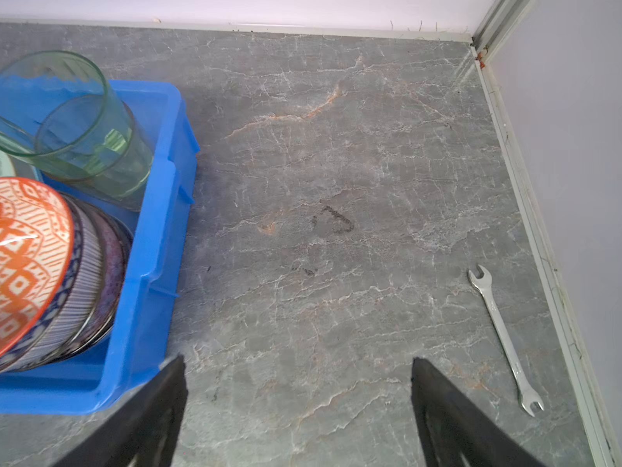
<question>Tell me if pixel 214,51 is nearer to the camera than 0.6 metres. Format: JSON</question>
<answer>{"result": true}</answer>
<question>Compute the depth of pixel 218,174 in camera coordinates. Use metres. A rough figure will do. Format: JSON</question>
<answer>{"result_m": 0.31}</answer>
<question>Tell me the distance between the camera and pixel 211,188. Use metres. A rough figure will do. Format: JSON</question>
<answer>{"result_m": 0.31}</answer>
<question>How much distance separates the camera from pixel 240,435 in metres? A rough figure will do. Format: JSON</question>
<answer>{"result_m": 0.24}</answer>
<question>Depth reading at pixel 444,293 in metres? A rough figure will do. Format: JSON</question>
<answer>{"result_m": 0.30}</answer>
